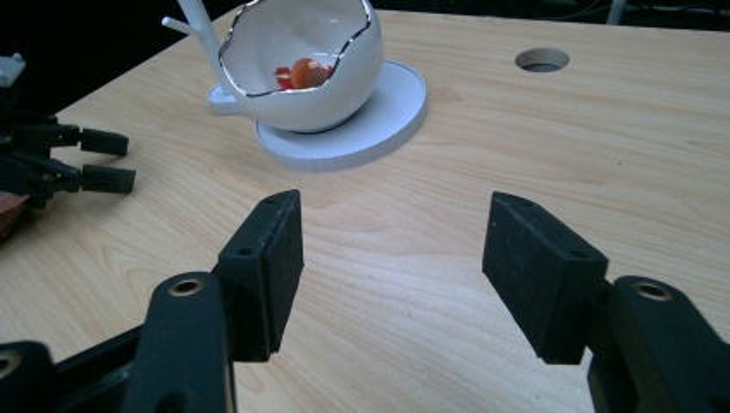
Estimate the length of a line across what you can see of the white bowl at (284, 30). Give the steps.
Physical size ≈ 13.1 cm
Edge pixels: (222, 66), (381, 66)
Size in pixels = 381 − 222 = 159 px
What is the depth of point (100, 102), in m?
0.502
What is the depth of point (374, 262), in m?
0.247
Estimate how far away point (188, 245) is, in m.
0.291
